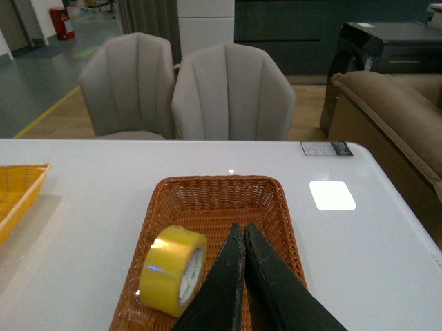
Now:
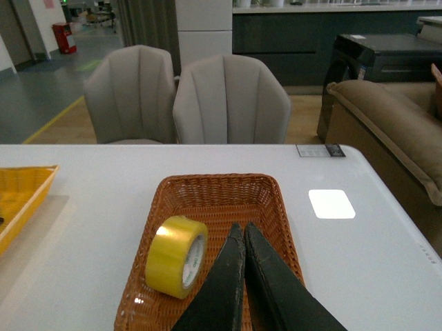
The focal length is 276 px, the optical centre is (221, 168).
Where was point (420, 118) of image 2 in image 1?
[429, 113]
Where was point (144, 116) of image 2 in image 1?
[143, 108]
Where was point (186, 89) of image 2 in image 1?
[185, 80]
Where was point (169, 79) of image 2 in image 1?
[168, 69]
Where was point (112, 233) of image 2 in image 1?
[106, 238]
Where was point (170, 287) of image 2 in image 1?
[166, 305]
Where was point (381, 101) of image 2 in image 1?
[389, 94]
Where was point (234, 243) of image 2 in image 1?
on the gripper
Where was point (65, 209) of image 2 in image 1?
[58, 211]
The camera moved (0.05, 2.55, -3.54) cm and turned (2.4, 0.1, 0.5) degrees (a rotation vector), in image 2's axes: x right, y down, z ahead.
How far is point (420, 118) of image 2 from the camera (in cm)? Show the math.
Match in image 1: (429, 113)
Lens distortion: small
With the camera's turn undone = (429, 113) rotated by (-2.4, -0.1, -0.5) degrees = (426, 123)
Shift in x = 426 − 420 = 6 px, too small to triangulate
Estimated depth ≈ 108.9 cm
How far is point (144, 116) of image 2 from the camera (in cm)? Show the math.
Match in image 1: (143, 108)
Lens distortion: small
With the camera's turn undone = (143, 108) rotated by (-2.4, -0.1, -0.5) degrees = (143, 121)
Shift in y = 121 − 116 = 5 px, too small to triangulate
Estimated depth ≈ 138.4 cm
